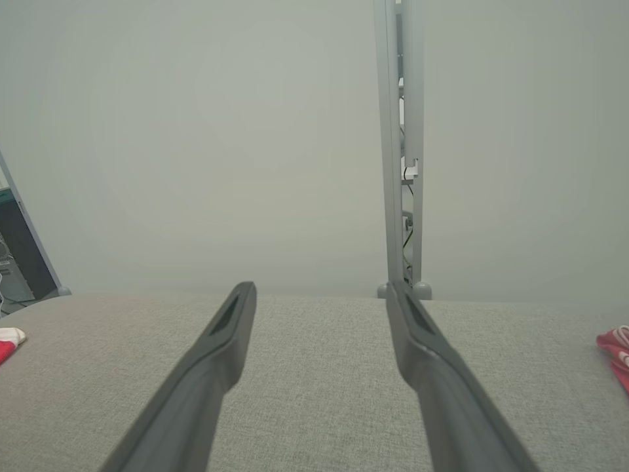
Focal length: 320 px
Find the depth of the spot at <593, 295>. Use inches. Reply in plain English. From the viewpoint of this photo, the spot at <593, 295> is 23.6 in away.
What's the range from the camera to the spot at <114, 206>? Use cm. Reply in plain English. Looking through the camera, the spot at <114, 206> is about 80.4 cm away.
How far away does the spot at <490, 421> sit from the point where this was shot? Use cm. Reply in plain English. The distance from the camera to the spot at <490, 421> is 6.1 cm.
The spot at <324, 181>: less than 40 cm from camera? no
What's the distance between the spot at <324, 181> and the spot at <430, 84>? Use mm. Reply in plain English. The spot at <324, 181> and the spot at <430, 84> are 257 mm apart.
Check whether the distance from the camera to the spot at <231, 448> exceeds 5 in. yes
